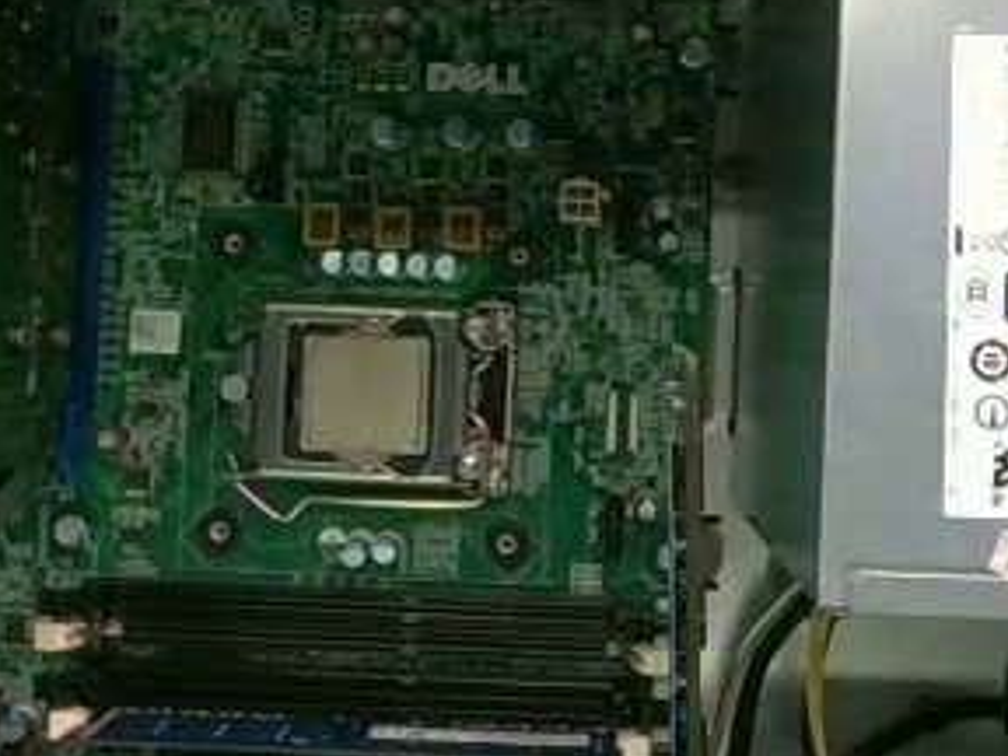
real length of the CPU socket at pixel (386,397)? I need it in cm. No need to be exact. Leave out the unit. 6
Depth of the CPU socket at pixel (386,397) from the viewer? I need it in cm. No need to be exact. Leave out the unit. 36
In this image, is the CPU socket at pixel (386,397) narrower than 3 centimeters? No
